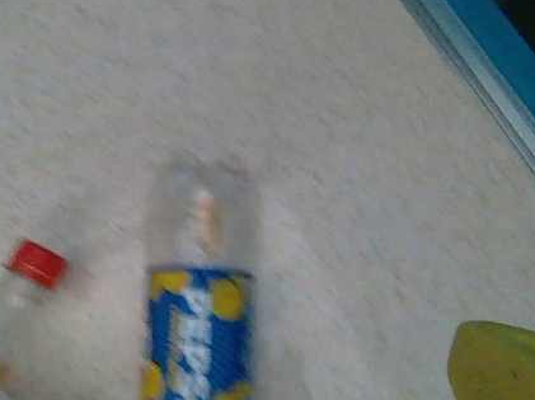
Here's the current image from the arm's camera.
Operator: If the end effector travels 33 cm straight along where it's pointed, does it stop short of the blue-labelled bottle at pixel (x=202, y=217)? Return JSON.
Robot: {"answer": false}
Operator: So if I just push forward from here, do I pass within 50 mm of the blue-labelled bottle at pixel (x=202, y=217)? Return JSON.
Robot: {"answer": false}
